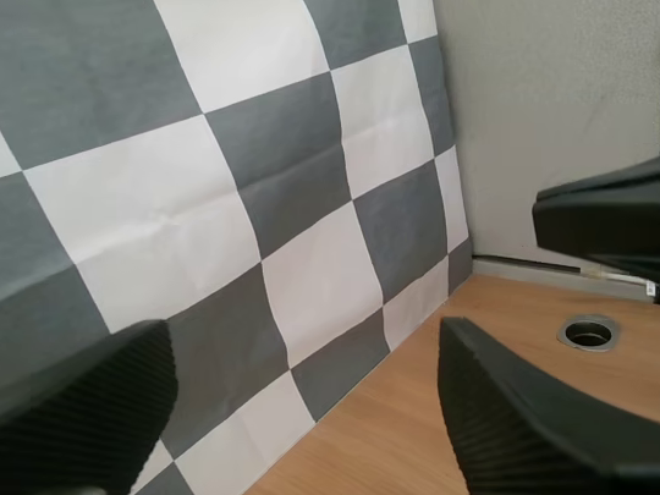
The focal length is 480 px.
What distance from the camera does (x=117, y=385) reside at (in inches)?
3.79

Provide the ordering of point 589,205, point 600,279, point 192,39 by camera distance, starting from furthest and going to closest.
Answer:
point 600,279
point 192,39
point 589,205

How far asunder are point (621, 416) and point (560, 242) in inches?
5.01

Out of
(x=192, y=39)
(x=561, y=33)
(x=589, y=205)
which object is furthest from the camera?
(x=561, y=33)

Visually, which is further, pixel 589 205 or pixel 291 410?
pixel 291 410

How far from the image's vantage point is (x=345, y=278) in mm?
592

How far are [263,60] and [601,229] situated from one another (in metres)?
0.40

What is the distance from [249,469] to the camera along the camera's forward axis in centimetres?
52.8

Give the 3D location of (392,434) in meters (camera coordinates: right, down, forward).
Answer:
(0.072, 0.215, 0.543)

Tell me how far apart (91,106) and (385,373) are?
46.8 cm

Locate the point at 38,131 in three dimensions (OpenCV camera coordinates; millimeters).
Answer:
(-217, -87, 361)

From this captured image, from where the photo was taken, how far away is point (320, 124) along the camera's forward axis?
52.6 centimetres

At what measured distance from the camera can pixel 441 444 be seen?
0.51 meters

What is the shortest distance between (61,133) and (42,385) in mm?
346

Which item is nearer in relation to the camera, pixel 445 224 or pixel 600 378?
pixel 600 378

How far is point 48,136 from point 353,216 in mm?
332

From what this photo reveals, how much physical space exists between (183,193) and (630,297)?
61.4cm

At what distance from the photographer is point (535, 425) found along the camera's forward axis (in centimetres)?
6.7

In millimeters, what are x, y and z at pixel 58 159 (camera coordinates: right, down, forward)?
(-207, -67, 370)

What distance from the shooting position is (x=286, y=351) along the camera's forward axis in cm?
55.1

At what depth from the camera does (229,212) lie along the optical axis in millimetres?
462

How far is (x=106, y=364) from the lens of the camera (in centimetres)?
9.3

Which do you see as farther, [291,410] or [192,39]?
[291,410]
